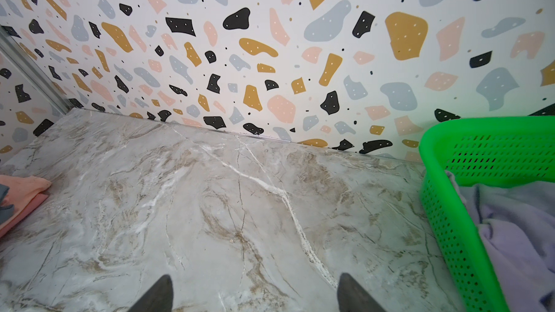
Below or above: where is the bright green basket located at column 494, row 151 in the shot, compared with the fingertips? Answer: Above
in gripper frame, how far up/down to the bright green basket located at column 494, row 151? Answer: 0.022 m down
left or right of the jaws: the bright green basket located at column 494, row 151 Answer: Right
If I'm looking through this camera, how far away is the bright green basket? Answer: 0.284 m
